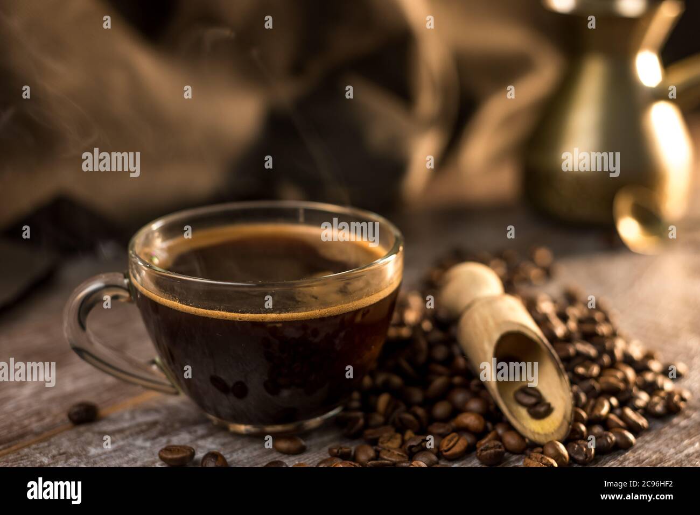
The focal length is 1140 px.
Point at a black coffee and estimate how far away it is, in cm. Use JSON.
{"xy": [273, 339], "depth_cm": 37.0}
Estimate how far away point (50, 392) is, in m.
0.436
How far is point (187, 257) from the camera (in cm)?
40.9
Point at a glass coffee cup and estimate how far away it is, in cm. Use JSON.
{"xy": [252, 308], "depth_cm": 36.6}
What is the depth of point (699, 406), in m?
0.423
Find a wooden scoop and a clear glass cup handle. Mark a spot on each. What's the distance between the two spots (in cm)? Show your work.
Wooden scoop: at (506, 344), depth ≈ 41.6 cm
Clear glass cup handle: at (99, 349), depth ≈ 40.1 cm
Difference across the image ≈ 14.5 cm
Depth difference = 41.6 − 40.1 = 1.5 cm
Distance = √(difference across the image² + depth difference²) = √(14.5² + 1.5²) = 14.6 cm
